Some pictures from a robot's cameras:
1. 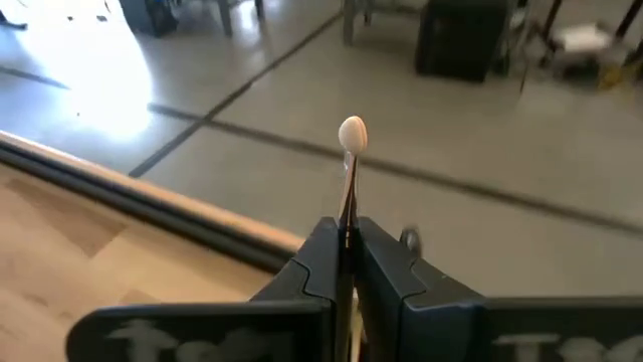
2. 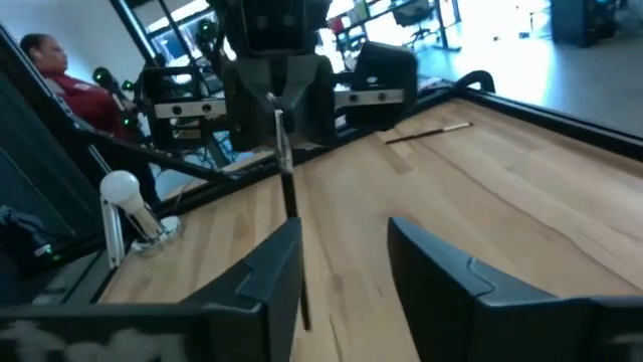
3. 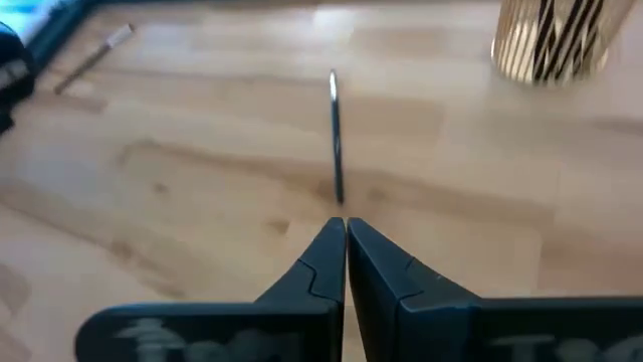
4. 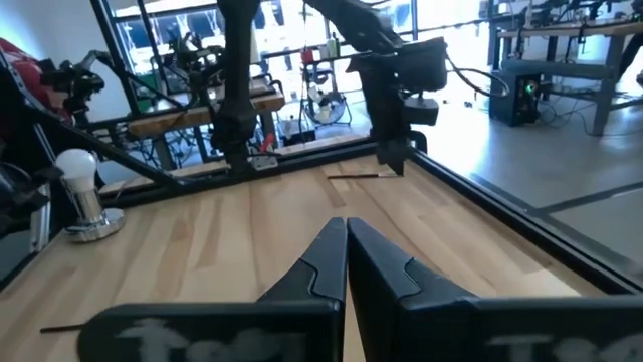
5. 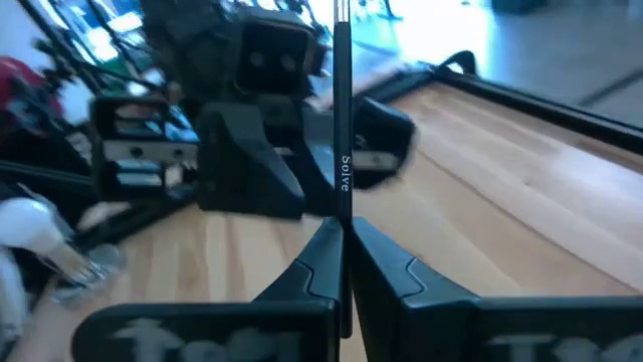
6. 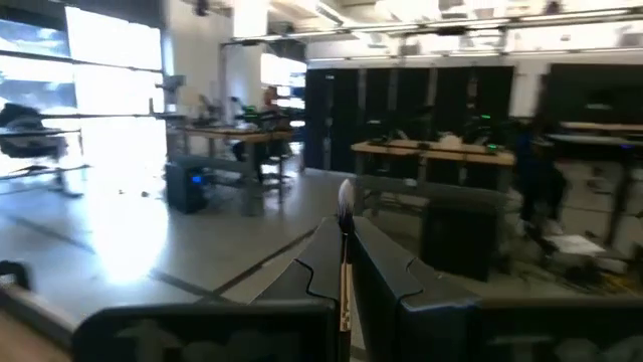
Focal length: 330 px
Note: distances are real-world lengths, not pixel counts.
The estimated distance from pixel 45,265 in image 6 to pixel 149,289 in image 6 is ninety-two centimetres.
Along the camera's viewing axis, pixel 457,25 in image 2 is four hundred forty-two centimetres out.
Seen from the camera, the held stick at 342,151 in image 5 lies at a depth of ten centimetres.
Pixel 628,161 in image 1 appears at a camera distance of one hundred fifty-nine centimetres.
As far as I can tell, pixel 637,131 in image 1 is one hundred seventy-six centimetres from the camera.
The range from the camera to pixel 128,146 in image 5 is eighteen centimetres.
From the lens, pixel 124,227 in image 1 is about thirty centimetres away.
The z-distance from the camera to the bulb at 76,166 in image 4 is fifty-five centimetres.
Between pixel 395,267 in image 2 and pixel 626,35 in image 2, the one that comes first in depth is pixel 395,267 in image 2.
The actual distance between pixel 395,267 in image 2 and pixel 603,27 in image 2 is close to three hundred seventy-eight centimetres.
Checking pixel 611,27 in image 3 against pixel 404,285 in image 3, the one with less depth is pixel 404,285 in image 3.
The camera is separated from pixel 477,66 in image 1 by two hundred twenty-three centimetres.
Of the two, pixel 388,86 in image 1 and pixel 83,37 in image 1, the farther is pixel 83,37 in image 1.
